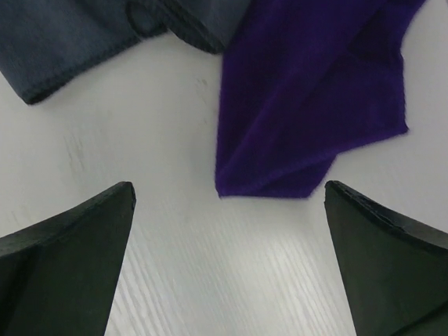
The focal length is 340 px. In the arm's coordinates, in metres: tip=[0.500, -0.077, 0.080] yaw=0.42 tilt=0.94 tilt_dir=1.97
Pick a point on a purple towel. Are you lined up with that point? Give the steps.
Purple towel: pixel (316, 77)
Going straight down, the gripper lands at: (226, 182)
Offset right in the image ≈ 0.049 m
Offset up in the image ≈ 0.057 m
Image right, in the arm's axes = (cos(yaw), sin(yaw)) = (cos(0.42), sin(0.42)) = (0.913, 0.408)
Image up, in the arm's axes = (-sin(yaw), cos(yaw)) = (-0.408, 0.913)
Move = offset right · image right + offset up · image up = 0.049 · (0.913, 0.408) + 0.057 · (-0.408, 0.913) = (0.021, 0.072) m
New position = tip + move = (0.500, -0.077) + (0.021, 0.072) = (0.521, -0.005) m
Distance to move = √(0.021² + 0.072²) = 0.075 m
Lined up (within 0.02 m)? 0.075 ≥ 0.02, so no
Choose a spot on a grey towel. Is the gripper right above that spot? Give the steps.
Grey towel: pixel (97, 14)
Going straight down, the gripper lands at: (226, 182)
Offset right in the image ≈ -0.081 m
Offset up in the image ≈ 0.104 m
Image right, in the arm's axes = (cos(yaw), sin(yaw)) = (cos(0.42), sin(0.42)) = (0.913, 0.408)
Image up, in the arm's axes = (-sin(yaw), cos(yaw)) = (-0.408, 0.913)
Move = offset right · image right + offset up · image up = -0.081 · (0.913, 0.408) + 0.104 · (-0.408, 0.913) = (-0.116, 0.062) m
New position = tip + move = (0.500, -0.077) + (-0.116, 0.062) = (0.384, -0.015) m
Distance to move = √((-0.116)² + 0.062²) = 0.132 m
Lined up (within 0.02 m)? 0.132 ≥ 0.02, so no
